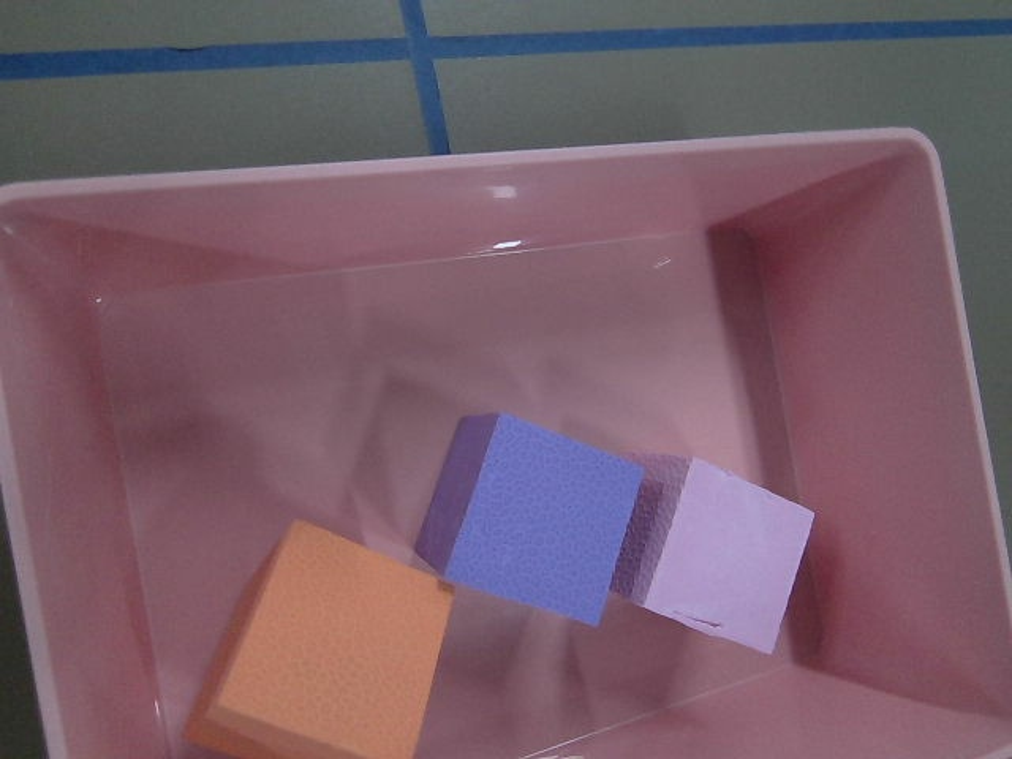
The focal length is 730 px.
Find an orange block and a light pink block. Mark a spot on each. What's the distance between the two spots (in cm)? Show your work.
Orange block: at (324, 664), depth ≈ 23.1 cm
Light pink block: at (715, 544), depth ≈ 29.1 cm
Gap in the image plane ≈ 14.2 cm
Depth gap = 29.1 - 23.1 = 6.0 cm
Distance = sqrt(gap in the image plane^2 + depth gap^2) = sqrt(14.2^2 + 6.0^2) = 15.4 cm
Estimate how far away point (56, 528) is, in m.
0.201
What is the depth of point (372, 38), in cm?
32.1
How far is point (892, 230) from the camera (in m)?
0.304
